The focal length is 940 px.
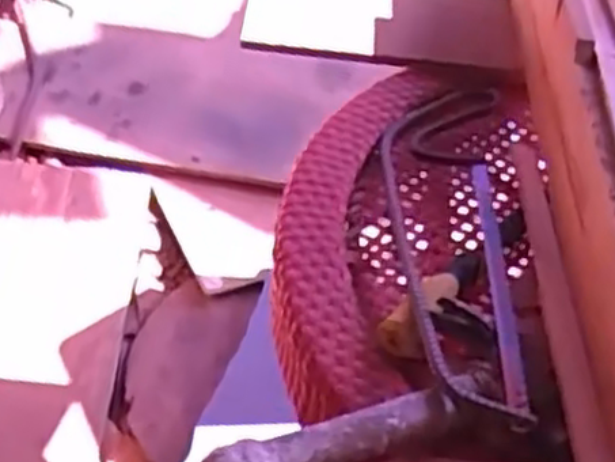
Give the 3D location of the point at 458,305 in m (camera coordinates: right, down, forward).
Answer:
(0.102, 0.050, 0.630)

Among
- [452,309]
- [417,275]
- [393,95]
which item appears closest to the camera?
[452,309]

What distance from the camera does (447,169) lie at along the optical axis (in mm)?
794

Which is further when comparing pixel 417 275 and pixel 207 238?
pixel 207 238

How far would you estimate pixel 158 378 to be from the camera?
145.9 cm

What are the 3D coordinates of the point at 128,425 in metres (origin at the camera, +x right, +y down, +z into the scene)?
(-0.267, 0.293, 1.425)

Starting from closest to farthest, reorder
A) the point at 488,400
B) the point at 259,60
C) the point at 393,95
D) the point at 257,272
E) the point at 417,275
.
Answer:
the point at 488,400, the point at 417,275, the point at 393,95, the point at 257,272, the point at 259,60

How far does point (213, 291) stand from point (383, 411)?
1.037 metres

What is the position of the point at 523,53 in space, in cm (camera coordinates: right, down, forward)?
(20.0, -16.4, 87.2)

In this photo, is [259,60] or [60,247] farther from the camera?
[259,60]

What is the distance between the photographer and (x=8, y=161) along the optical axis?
5.388 ft

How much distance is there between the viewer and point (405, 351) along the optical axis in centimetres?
63.3

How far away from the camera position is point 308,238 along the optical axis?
72.0cm

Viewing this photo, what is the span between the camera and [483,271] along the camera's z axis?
69.2cm

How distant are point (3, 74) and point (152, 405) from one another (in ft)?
2.262

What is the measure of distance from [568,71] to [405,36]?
296mm

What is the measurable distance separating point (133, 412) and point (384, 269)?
81.9 centimetres

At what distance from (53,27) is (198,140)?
16.70 inches

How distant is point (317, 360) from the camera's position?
0.635 metres

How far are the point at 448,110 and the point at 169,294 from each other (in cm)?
84.1

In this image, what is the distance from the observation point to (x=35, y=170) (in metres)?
1.632

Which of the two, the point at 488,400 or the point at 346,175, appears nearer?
the point at 488,400

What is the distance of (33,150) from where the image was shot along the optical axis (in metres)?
1.678
